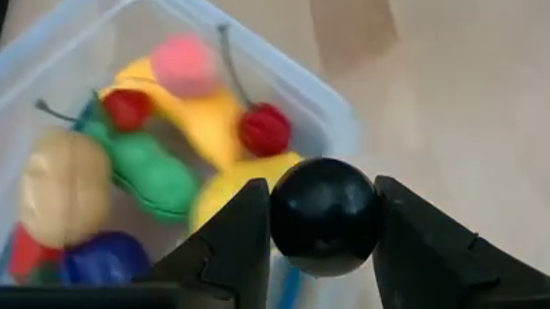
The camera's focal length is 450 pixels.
So how far away from us is the black ball @ 322,216 in this picture? Tell me briefly. -> Depth: 8.8 cm.
Which of these is closer to the viewer: the point at 480,94 or the point at 129,259? Tell me briefly. -> The point at 129,259 is closer.
Tell me how far into the scene the point at 468,48 sits, measured from the camera. Tell me briefly. -> 24.6 cm.
